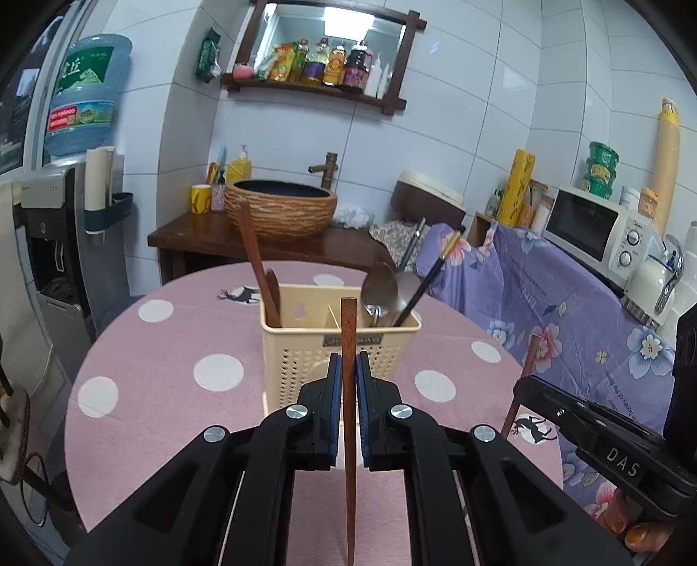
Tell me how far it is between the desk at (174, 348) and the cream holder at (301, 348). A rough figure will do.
251 mm
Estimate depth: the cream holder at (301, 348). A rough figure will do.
209 mm
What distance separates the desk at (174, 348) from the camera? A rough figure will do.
327 mm
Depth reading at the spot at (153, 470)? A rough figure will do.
170 mm
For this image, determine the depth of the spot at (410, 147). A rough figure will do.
1015 mm
